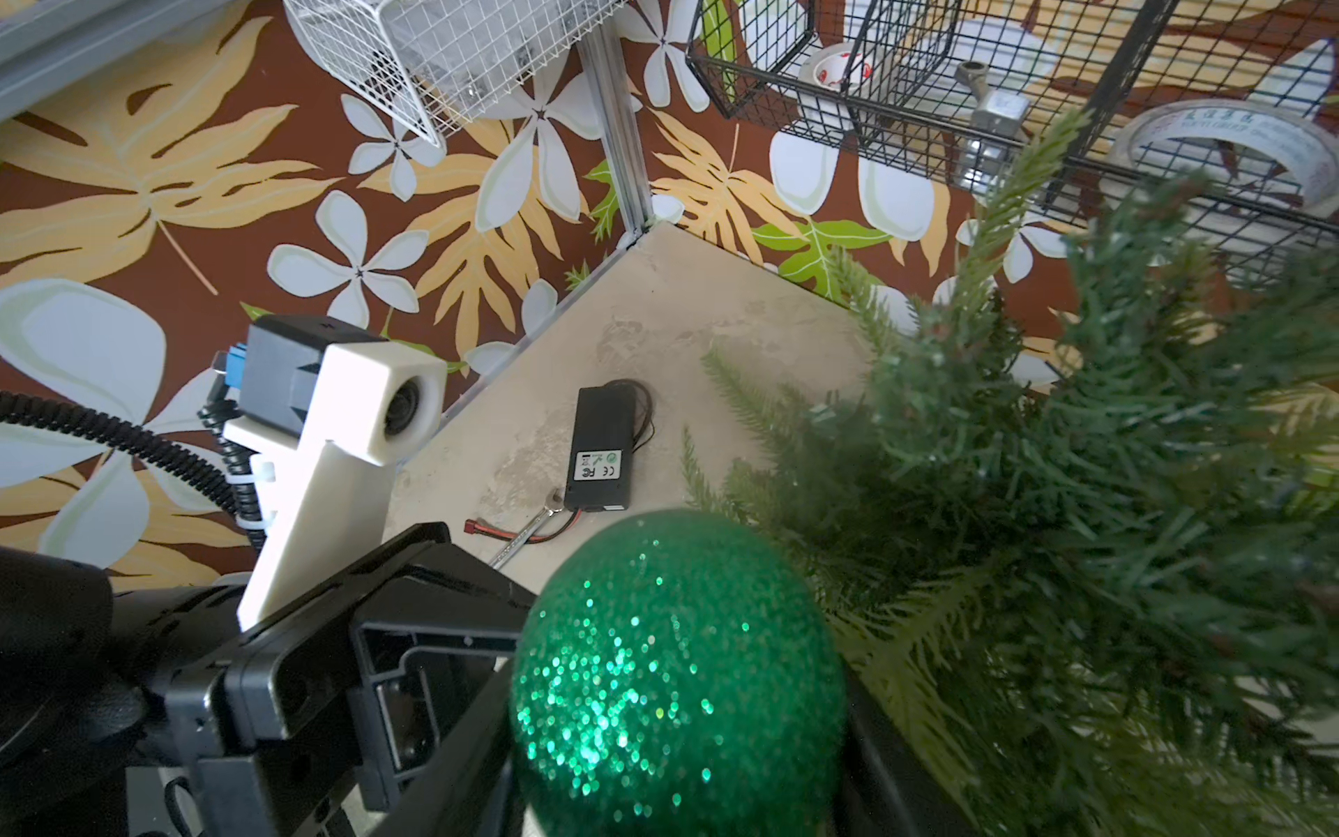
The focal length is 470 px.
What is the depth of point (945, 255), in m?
0.471
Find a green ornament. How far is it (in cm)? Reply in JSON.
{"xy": [681, 690], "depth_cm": 6.3}
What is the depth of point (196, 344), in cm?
41.7
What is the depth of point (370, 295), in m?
0.513
